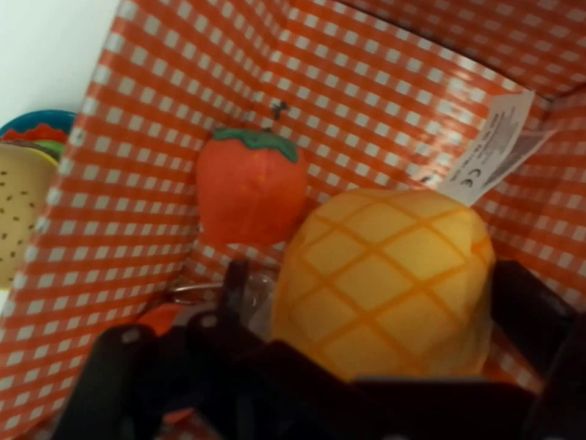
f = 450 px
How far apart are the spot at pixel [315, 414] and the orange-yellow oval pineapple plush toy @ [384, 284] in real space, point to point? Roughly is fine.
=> around 3 in
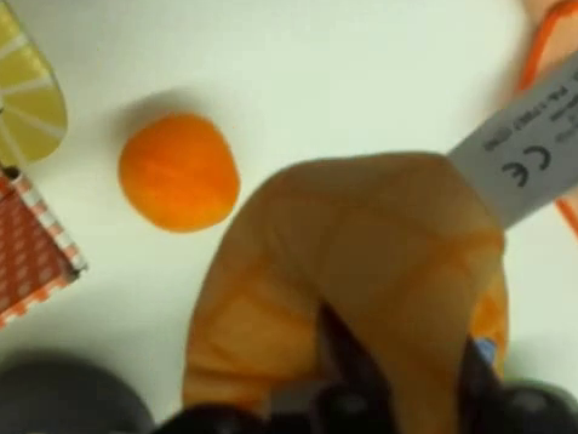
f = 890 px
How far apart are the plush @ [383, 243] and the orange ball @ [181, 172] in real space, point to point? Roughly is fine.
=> around 10 in
